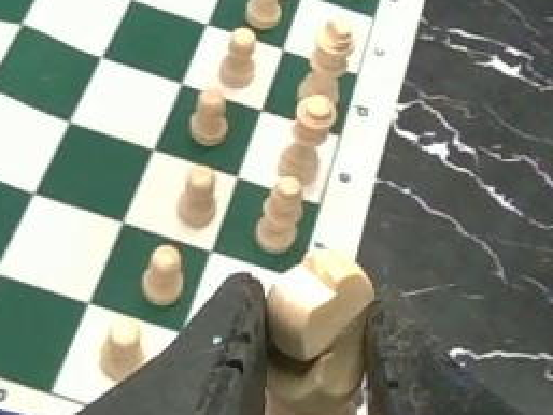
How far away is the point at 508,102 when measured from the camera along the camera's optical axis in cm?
44.3

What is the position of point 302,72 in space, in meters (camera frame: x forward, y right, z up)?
(0.428, 0.013, 0.062)

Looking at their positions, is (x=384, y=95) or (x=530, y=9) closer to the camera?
(x=384, y=95)

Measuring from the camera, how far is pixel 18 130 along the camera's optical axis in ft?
1.272

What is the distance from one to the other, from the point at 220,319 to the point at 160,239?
0.257m

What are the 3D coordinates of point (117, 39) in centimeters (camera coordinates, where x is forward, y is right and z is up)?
(42.0, -7.1, 7.5)

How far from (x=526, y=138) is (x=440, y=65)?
0.054 m

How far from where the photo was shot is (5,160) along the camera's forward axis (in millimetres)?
380

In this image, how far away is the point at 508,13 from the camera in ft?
1.547

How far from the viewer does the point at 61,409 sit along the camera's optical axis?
92mm

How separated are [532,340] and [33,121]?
0.226m

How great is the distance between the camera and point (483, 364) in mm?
104

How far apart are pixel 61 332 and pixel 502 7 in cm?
27.5

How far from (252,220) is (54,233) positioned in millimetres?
79

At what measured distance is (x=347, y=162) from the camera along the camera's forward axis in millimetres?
409

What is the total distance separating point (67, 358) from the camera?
1.135 ft

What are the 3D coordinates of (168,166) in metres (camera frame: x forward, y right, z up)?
(0.393, -0.044, 0.017)

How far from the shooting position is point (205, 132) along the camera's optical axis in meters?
0.396

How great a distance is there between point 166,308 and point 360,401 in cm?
22.1

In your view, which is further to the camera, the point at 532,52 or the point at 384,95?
the point at 532,52
